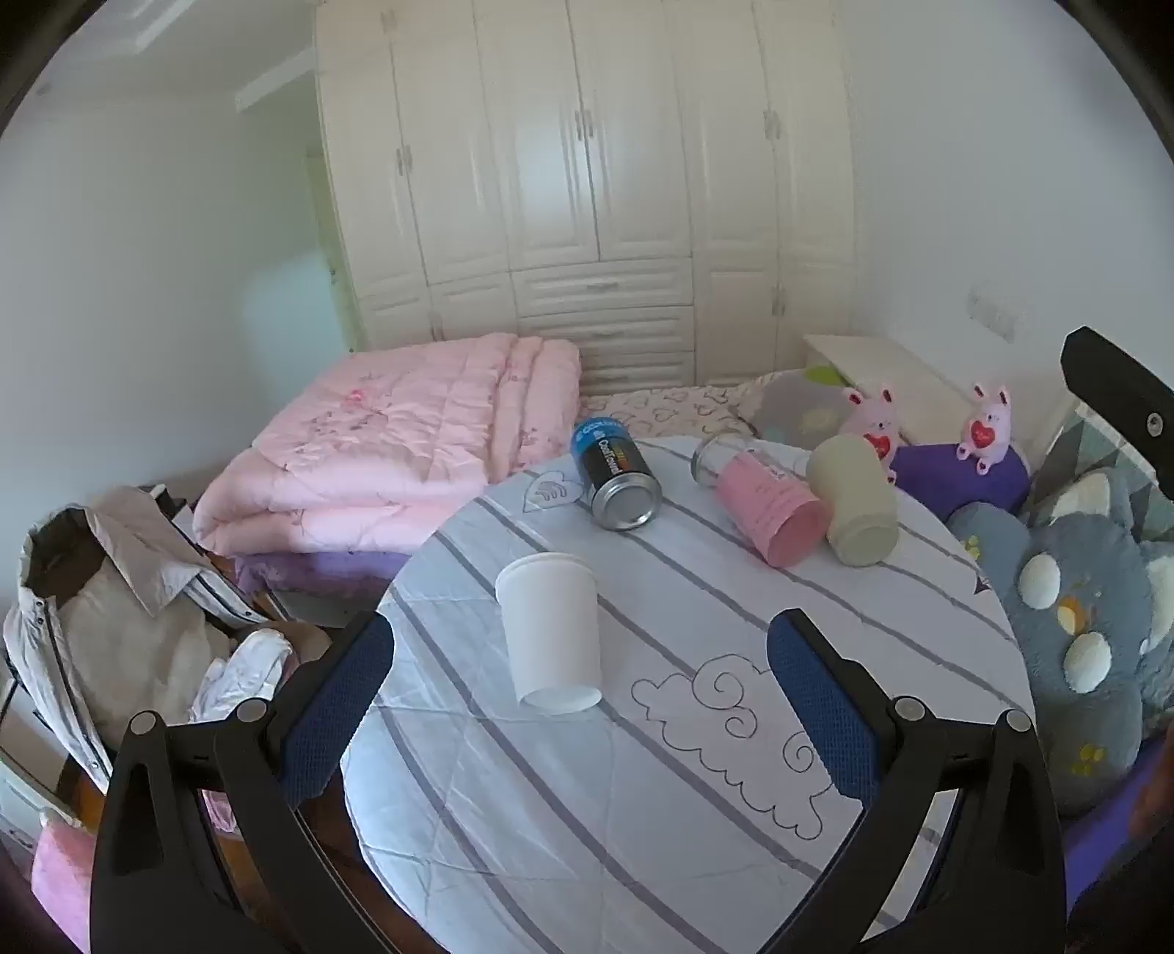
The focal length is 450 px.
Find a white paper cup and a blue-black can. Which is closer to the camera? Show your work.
White paper cup: pixel (544, 591), depth: about 28.0 cm
Blue-black can: pixel (621, 485), depth: about 37.4 cm
Comparison: 28.0 < 37.4
Answer: white paper cup
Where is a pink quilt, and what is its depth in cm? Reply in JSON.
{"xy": [401, 435], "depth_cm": 96.9}
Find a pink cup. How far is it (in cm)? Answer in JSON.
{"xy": [772, 508], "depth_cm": 32.4}
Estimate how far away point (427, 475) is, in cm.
86.1
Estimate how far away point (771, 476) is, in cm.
34.1
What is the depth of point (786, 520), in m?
0.31
